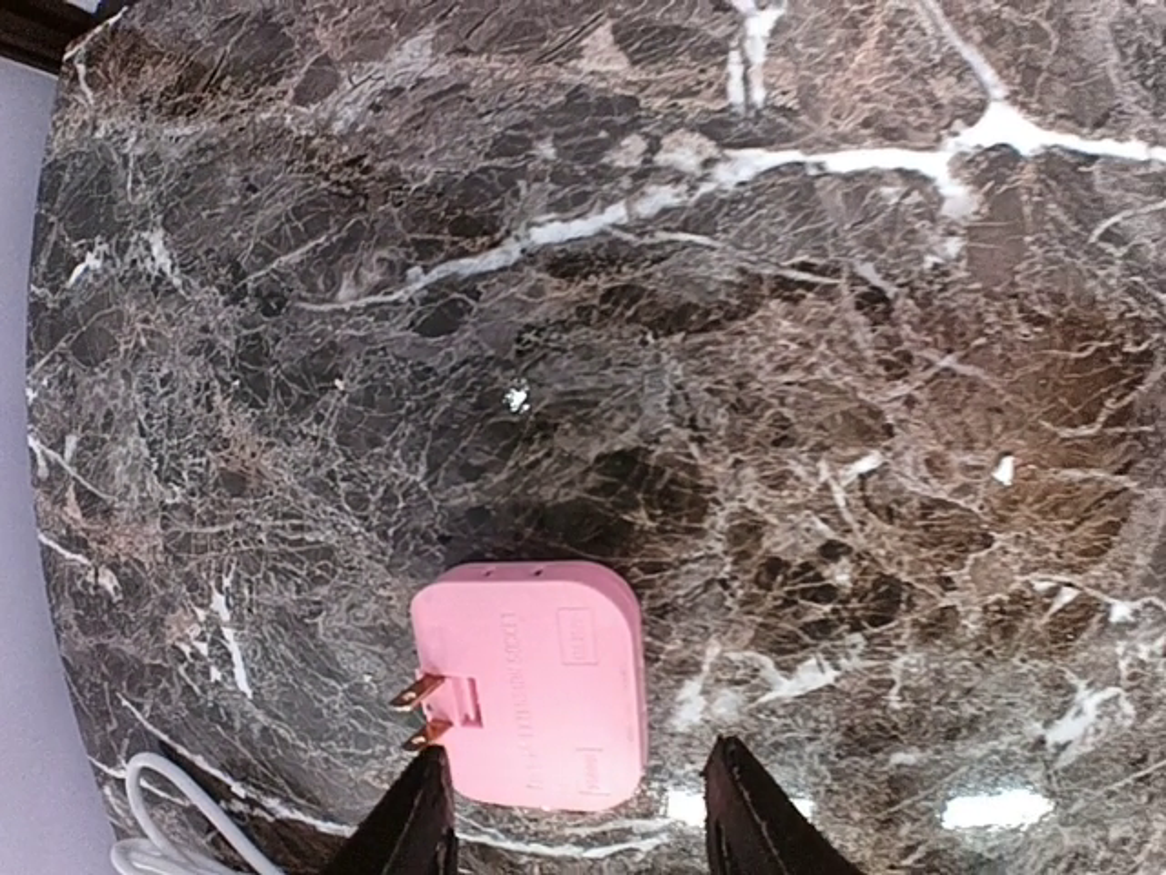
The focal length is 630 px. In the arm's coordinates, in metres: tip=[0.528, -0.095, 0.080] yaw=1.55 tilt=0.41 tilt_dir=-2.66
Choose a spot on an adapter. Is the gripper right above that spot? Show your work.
Adapter: pixel (529, 688)
Going straight down, the gripper lands at: (620, 666)
Gap right in the picture ≈ -0.022 m
Gap up in the picture ≈ -0.007 m
Picture right, in the arm's axes = (cos(yaw), sin(yaw)) = (cos(1.55), sin(1.55)) = (0.021, 1.000)
Picture up, in the arm's axes = (-sin(yaw), cos(yaw)) = (-1.000, 0.021)
Move = gap right · picture right + gap up · picture up = -0.022 · (0.021, 1.000) + (-0.007) · (-1.000, 0.021) = (0.007, -0.022) m
Target = tip + move = (0.528, -0.095) + (0.007, -0.022) = (0.535, -0.117) m
Distance to move = √(0.007² + (-0.022)²) = 0.023 m
Lined up (within 0.02 m)? 0.023 ≥ 0.02, so no
